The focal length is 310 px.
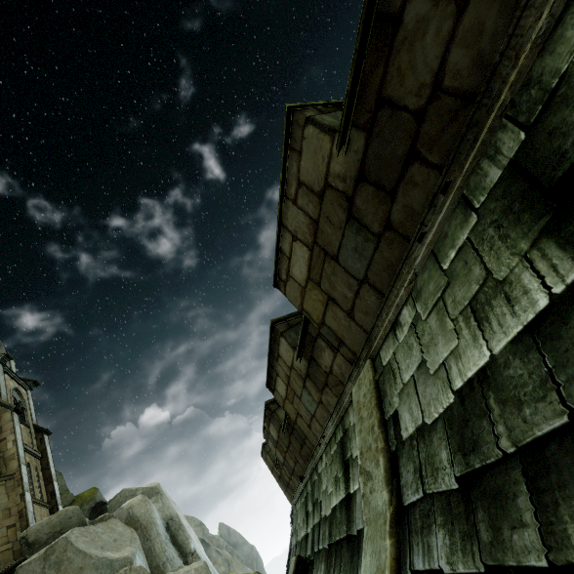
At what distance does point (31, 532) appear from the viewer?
15106 millimetres

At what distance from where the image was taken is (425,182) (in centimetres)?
233

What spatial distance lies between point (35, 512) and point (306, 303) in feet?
79.3

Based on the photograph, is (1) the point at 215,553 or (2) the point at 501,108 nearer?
(2) the point at 501,108

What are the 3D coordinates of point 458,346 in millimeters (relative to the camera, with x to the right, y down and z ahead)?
(1017, 349, 1889)

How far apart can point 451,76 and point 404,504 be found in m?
2.91

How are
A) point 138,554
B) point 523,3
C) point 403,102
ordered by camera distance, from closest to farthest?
point 523,3 → point 403,102 → point 138,554

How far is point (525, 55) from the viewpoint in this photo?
1454mm

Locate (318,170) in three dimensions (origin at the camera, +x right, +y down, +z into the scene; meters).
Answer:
(0.32, -1.19, 3.18)

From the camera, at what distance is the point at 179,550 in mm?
19857

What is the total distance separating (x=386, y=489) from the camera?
2.57 m

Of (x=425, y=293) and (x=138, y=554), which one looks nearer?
(x=425, y=293)

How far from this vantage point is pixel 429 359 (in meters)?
2.23

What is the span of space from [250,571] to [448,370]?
7912cm

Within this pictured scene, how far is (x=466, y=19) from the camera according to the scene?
5.76ft

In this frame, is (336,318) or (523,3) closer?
(523,3)

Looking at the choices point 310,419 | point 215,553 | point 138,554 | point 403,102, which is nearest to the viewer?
point 403,102

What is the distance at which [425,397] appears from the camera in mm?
2231

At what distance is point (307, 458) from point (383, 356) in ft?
17.7

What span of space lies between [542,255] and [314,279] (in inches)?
110

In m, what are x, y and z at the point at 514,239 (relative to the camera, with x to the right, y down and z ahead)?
(1.07, -0.22, 1.50)

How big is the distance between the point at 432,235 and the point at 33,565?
2073 centimetres

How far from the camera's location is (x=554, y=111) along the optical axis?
4.35 ft
